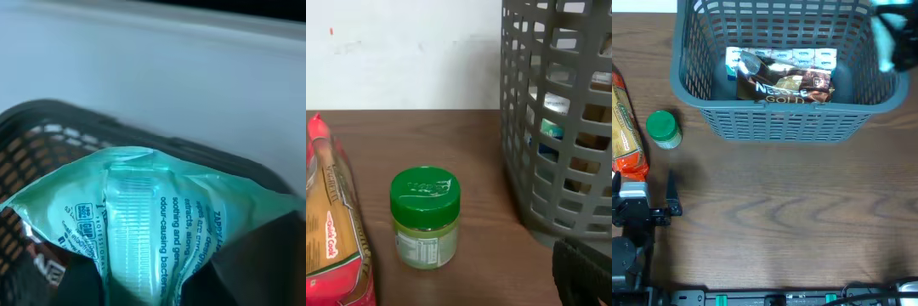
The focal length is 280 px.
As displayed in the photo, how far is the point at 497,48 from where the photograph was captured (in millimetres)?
564

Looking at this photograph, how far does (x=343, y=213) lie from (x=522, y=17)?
0.248 meters

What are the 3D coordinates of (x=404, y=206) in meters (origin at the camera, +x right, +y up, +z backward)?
(-0.047, -0.046, -0.233)

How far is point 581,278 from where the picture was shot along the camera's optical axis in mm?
83

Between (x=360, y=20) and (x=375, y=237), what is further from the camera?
(x=360, y=20)

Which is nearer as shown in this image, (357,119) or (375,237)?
(375,237)

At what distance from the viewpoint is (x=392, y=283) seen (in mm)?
258

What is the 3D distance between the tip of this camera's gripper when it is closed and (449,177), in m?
0.174

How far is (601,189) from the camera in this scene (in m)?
0.248

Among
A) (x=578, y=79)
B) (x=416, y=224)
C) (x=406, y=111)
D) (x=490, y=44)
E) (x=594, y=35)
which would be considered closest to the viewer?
(x=594, y=35)

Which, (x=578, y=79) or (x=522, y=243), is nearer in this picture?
(x=578, y=79)

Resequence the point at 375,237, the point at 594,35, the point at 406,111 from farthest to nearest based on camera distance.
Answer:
the point at 406,111 → the point at 375,237 → the point at 594,35

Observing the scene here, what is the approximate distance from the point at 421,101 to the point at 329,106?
0.211 meters

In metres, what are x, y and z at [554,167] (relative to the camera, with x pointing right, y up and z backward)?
(0.079, -0.013, -0.250)

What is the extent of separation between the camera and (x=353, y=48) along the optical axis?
1.757 ft

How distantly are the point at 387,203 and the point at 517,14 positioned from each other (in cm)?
26.0

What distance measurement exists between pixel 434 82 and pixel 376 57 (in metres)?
0.130

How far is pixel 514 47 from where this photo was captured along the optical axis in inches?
12.32

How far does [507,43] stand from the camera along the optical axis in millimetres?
326

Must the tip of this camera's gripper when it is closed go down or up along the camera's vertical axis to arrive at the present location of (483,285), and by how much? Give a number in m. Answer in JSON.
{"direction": "down", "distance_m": 0.092}

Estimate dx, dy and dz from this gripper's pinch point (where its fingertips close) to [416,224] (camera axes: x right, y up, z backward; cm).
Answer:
(-2.3, -2.9, -14.4)

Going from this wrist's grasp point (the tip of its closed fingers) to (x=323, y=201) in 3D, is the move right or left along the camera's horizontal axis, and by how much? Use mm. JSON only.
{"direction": "left", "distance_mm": 126}

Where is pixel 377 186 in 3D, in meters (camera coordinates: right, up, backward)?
(-0.115, -0.048, -0.379)

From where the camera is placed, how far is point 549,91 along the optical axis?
0.736ft

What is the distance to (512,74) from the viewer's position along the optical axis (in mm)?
310

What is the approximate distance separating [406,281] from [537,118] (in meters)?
0.193

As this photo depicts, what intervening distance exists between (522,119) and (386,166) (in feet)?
0.751
